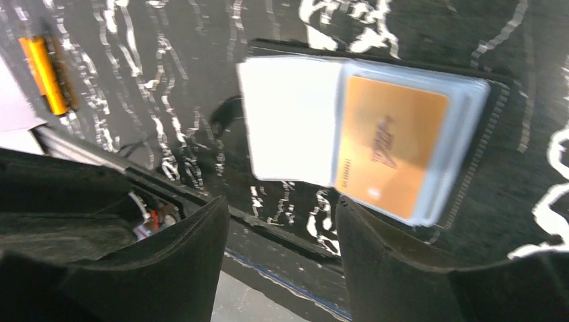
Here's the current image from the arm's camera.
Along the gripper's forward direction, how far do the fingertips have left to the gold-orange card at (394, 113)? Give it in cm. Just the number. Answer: 4.2
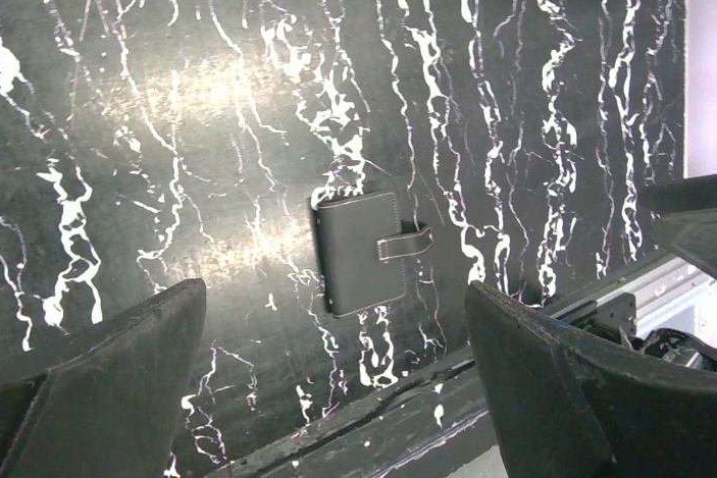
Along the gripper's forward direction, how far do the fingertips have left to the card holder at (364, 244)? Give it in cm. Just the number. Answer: 16.2
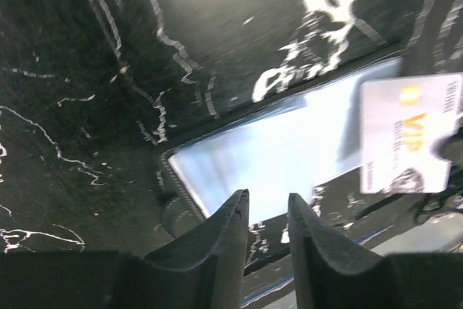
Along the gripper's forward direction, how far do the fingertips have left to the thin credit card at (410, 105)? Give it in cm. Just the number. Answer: 5.2
